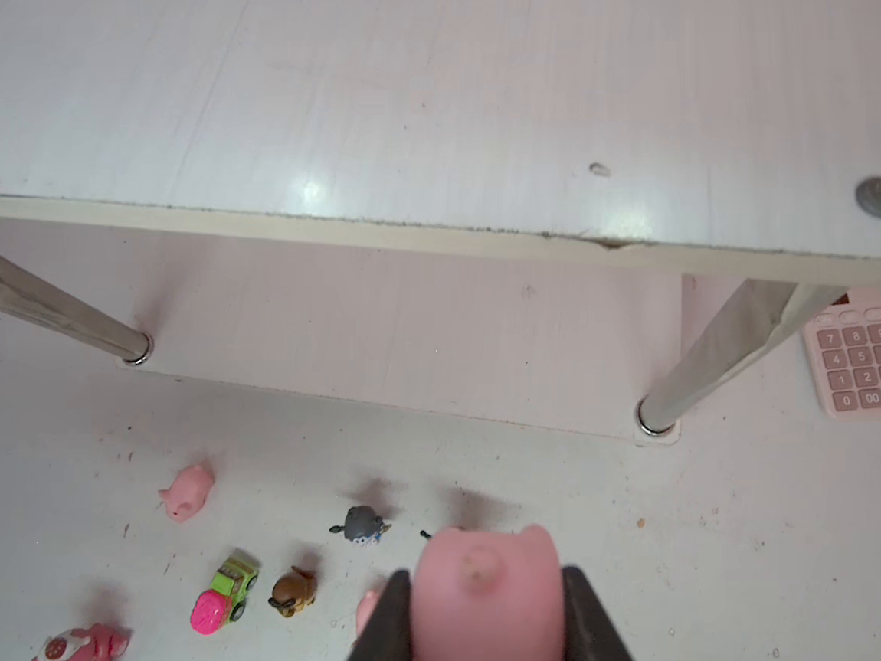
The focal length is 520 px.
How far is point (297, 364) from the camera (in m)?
0.457
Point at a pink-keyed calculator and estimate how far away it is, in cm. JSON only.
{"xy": [878, 341], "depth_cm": 46.1}
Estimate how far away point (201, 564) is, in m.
0.465
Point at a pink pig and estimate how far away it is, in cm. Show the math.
Position in the image: (485, 587)
Opposite edges: (412, 644), (563, 644)
Span in the image = 563 - 412 = 151 px
True span: about 2.3 cm
Depth = focal length * true span / span in the image = 520 * 2.3 / 151 = 7.9 cm
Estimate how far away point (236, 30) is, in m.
0.203
